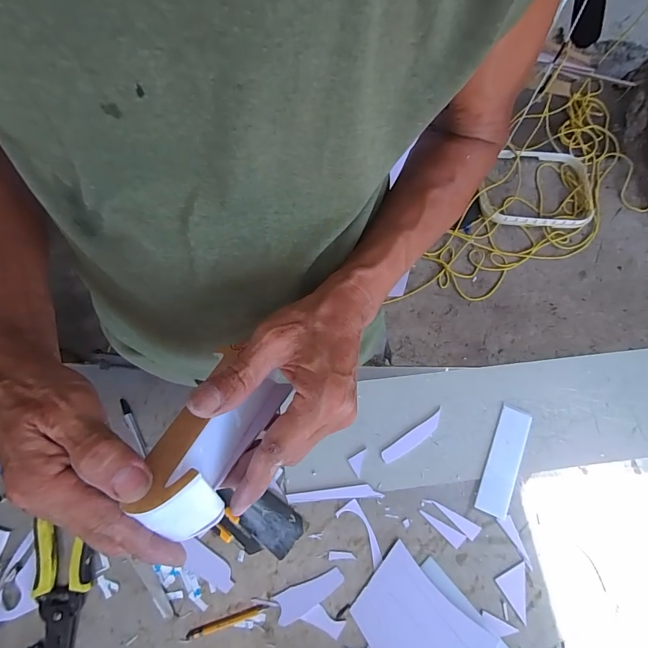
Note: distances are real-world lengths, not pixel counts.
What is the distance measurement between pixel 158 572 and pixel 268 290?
0.367 meters

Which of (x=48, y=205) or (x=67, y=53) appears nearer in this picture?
(x=67, y=53)

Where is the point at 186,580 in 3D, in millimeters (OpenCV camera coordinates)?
(-154, 290, 422)

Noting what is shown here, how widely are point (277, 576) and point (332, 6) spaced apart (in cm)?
50.3

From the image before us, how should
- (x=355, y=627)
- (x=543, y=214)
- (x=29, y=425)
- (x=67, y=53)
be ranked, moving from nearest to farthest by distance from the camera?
(x=67, y=53) → (x=29, y=425) → (x=355, y=627) → (x=543, y=214)

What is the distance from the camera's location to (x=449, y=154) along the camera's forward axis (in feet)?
1.040

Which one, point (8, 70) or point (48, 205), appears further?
point (48, 205)

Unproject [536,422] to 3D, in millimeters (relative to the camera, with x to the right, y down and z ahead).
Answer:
(279, 129, 482)

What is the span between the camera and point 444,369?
497mm

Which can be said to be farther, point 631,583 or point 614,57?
point 614,57

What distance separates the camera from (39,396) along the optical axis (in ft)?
0.687

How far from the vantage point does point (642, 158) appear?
1.472m

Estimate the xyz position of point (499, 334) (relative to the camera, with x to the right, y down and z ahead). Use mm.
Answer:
(626, 38, 1321)

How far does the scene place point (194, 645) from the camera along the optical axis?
406mm

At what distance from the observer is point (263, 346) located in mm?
229

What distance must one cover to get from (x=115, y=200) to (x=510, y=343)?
51.72 inches

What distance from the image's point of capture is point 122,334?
15.36 inches

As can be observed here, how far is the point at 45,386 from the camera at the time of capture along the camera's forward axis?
0.691 feet

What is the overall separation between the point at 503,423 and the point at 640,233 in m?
1.456

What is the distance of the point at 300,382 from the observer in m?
0.227

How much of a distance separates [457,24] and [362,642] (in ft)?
1.791

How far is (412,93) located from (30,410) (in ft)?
0.908

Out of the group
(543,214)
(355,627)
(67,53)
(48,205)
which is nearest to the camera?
(67,53)
